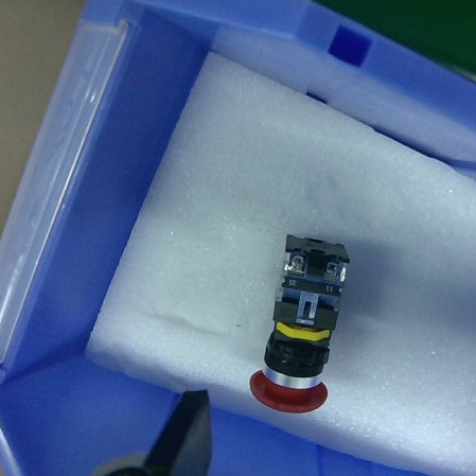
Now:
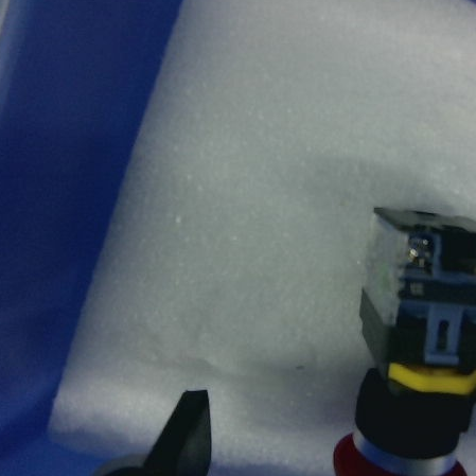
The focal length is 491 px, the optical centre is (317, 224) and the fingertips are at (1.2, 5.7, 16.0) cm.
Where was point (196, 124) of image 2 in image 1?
[186, 179]
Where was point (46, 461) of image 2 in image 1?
[83, 368]
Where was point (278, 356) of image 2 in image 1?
[225, 318]
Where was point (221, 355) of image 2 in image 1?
[191, 315]
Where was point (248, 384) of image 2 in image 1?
[207, 333]
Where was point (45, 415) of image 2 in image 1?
[85, 340]
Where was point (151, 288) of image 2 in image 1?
[152, 272]
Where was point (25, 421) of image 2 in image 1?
[73, 343]
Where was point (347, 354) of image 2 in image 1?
[268, 319]
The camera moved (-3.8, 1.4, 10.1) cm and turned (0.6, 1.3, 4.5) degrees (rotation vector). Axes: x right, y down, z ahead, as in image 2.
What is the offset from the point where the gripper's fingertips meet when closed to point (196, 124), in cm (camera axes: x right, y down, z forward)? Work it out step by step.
In image 1: (186, 179)
Lens distortion: small
With the camera's turn undone = (186, 179) rotated by (-0.6, -1.3, -4.5) degrees = (171, 195)
Disparity in y = 195 - 124 = 71 px
Pixels from centre = 195 - 224 = -29 px
Depth = (focal length * move down - pixels from centre * move ahead) / disparity = (491 * 1.4 - (-29) * 10.1) / 71 = (687.4 - (-292.9)) / 71 = 980.3 / 71 = 13.8 cm
Right of the camera = (x - centre x) * depth / focal length = (196 - 317) * 13.8 / 491 = -3.4 cm
Down from the camera = (y - centre y) * depth / focal length = (124 - 224) * 13.8 / 491 = -2.8 cm
From the fingertips = (right, down, depth) - fingertips = (-3.4, -2.8, 13.8) - (1.2, 5.7, 16.0) = (-4.6, -8.5, -2.2) cm
If I closed now, would that point be between the fingertips? no
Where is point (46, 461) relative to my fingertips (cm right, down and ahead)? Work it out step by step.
In image 1: (83, 368)
Lens distortion: small
With the camera's turn undone = (83, 368) rotated by (-0.6, -1.3, -4.5) degrees = (81, 394)
Disparity in y = 394 - 461 = -67 px
Pixels from centre = 394 - 224 = 170 px
Depth = (focal length * move down - pixels from centre * move ahead) / disparity = (491 * 1.4 - 170 * 10.1) / (-67) = (687.4 - 1717) / (-67) = -1029.6 / (-67) = 15.4 cm
Right of the camera = (x - centre x) * depth / focal length = (46 - 317) * 15.4 / 491 = -8.5 cm
Down from the camera = (y - centre y) * depth / focal length = (461 - 224) * 15.4 / 491 = 7.4 cm
From the fingertips = (right, down, depth) - fingertips = (-8.5, 7.4, 15.4) - (1.2, 5.7, 16.0) = (-9.7, 1.7, -0.6) cm
If I closed now, would that point be between the fingertips? no
